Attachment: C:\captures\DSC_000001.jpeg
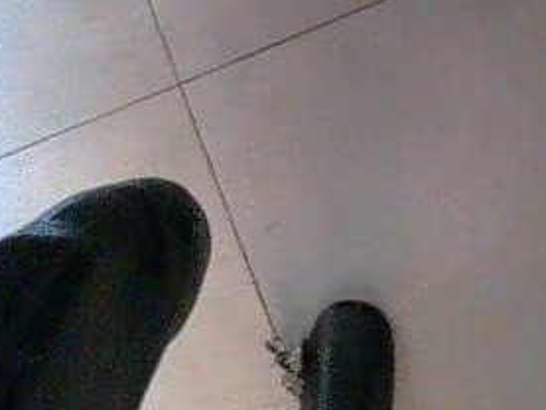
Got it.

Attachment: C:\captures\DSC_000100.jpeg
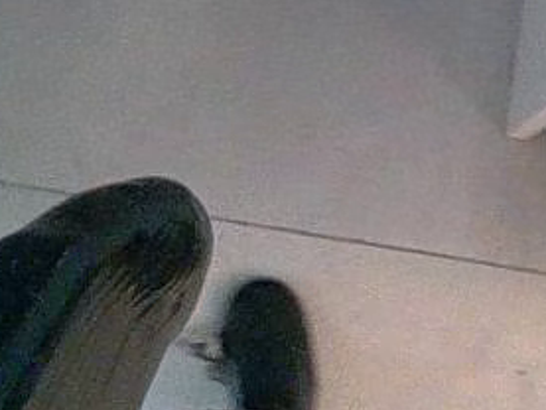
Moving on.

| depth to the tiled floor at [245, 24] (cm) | 66.6 |
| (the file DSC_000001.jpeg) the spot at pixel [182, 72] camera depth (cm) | 66.3 |
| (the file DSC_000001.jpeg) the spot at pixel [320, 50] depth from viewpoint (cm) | 64.4 |
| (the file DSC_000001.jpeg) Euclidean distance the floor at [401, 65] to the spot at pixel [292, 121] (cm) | 10.0 |
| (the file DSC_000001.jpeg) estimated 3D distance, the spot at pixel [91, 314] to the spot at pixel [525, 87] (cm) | 59.5 |
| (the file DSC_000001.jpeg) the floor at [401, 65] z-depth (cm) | 63.4 |
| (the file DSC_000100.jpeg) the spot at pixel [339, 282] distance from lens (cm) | 65.4 |
